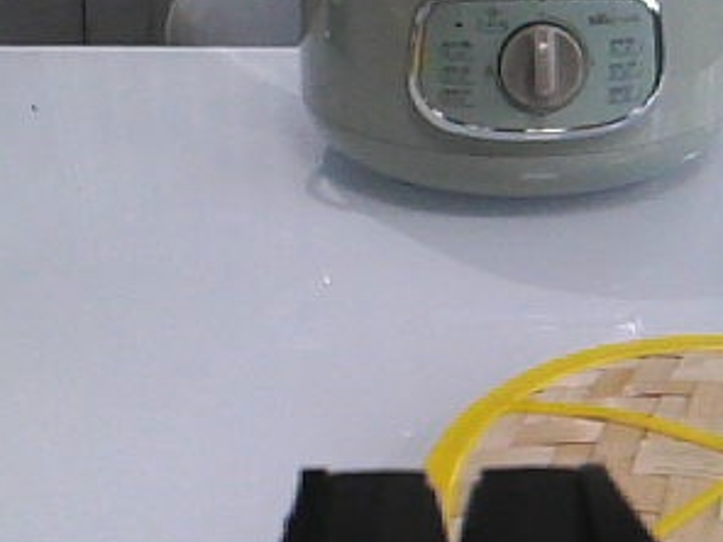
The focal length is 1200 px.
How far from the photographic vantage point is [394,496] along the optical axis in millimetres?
109

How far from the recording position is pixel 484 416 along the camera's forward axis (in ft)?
1.377

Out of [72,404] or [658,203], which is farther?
[658,203]

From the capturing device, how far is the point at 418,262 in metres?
0.569

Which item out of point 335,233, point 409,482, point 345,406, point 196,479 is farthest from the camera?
point 335,233

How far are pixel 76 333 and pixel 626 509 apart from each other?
443 millimetres

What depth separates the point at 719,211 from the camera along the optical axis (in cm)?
60.8

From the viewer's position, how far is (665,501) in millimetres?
347

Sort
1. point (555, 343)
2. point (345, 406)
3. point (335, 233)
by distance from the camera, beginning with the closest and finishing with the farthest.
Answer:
point (345, 406)
point (555, 343)
point (335, 233)

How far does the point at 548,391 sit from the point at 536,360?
62 millimetres

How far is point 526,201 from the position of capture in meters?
0.628

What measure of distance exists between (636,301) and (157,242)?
234 millimetres

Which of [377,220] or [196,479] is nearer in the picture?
[196,479]

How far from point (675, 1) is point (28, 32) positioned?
1164 millimetres

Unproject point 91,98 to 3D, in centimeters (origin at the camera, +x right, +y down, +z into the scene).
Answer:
(-17.4, -11.2, 79.1)

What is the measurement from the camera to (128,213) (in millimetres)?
629

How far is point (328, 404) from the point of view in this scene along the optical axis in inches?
18.31

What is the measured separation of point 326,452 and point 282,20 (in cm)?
59.3

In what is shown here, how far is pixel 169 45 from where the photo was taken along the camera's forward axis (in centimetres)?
94.0

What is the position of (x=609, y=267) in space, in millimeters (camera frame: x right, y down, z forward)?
(116, -2, 557)

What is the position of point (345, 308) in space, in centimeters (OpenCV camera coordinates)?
(-0.7, 1.7, 53.1)

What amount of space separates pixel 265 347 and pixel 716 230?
0.779 ft

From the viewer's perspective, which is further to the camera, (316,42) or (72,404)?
(316,42)
